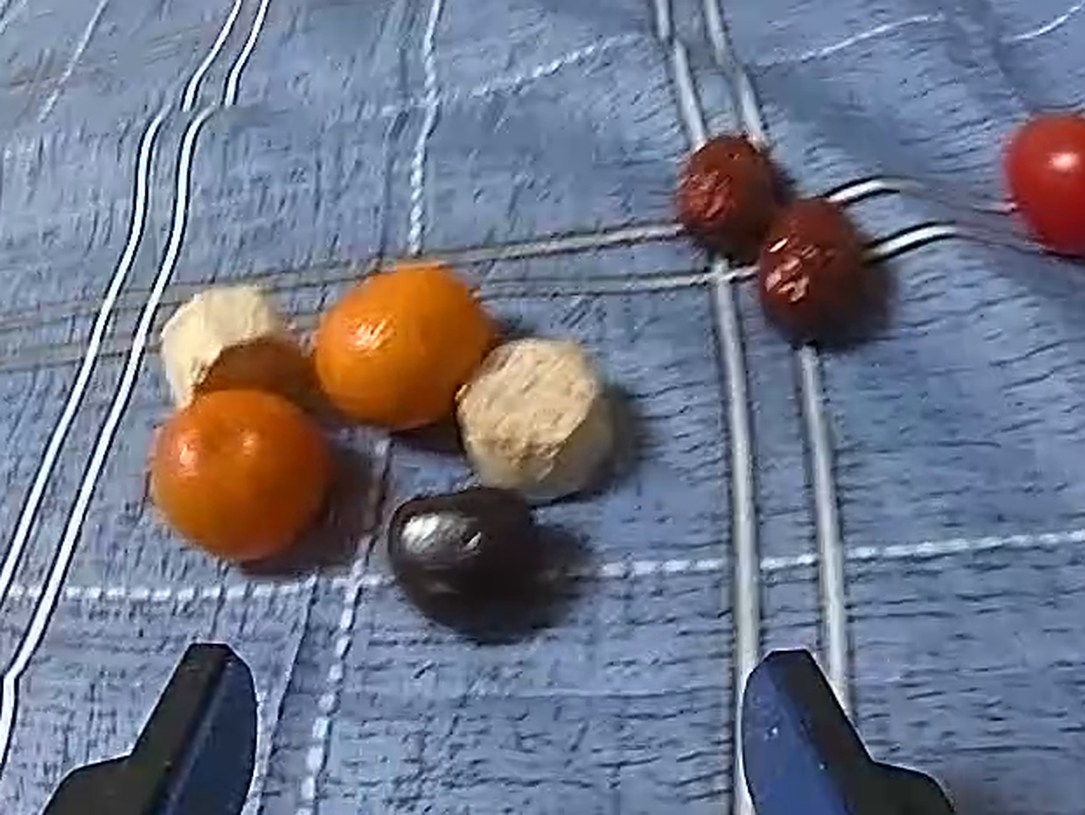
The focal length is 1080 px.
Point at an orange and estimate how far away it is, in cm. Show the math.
Pixel: (397, 354)
Opposite edges: (354, 419), (445, 270)
Size in pixels = √((445 - 354)² + (419 - 270)²) = 175 px
Real size ≈ 3.3 cm
Depth = focal length × real size / size in pixels = 1080 × 3.3 / 175 = 20.4 cm
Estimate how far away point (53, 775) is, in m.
0.18
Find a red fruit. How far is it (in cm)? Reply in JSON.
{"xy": [1066, 163], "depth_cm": 19.3}
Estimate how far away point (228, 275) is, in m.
0.27
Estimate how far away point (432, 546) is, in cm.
17.7
